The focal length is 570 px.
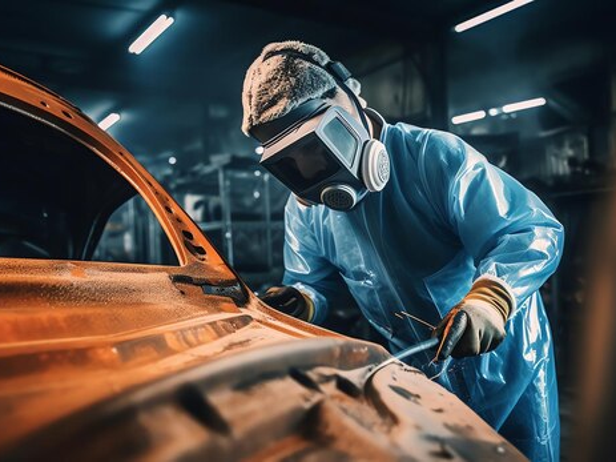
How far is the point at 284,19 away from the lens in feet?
19.4

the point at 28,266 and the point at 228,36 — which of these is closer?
the point at 28,266

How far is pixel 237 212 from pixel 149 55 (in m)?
2.42

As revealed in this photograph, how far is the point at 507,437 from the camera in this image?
1977mm

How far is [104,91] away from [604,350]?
7304 mm

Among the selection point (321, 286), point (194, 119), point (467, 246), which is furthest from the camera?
point (194, 119)

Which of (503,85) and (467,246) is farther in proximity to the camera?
(503,85)

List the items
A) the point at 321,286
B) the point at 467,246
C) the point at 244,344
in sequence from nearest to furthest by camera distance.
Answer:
the point at 244,344 → the point at 467,246 → the point at 321,286

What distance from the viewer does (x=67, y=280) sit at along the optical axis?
44.3 inches

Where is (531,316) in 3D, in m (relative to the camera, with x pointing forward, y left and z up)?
(1.96, -0.79, -0.30)

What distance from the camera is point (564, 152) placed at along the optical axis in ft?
22.5

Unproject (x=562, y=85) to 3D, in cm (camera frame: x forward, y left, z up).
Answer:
(689, -315, 180)

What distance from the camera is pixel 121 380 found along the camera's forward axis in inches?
29.3

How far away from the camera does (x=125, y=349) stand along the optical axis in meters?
0.87

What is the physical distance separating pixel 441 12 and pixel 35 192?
534cm

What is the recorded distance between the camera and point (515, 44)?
7.31 meters

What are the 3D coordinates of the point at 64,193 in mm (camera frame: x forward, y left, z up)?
(2047, 854, 131)

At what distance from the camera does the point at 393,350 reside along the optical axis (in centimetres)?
225

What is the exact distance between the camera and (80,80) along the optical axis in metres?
6.81

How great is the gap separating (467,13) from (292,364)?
6.26 meters

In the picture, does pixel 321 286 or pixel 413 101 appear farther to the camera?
pixel 413 101

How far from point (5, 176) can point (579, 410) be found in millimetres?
2019

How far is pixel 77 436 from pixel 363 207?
1.51 m
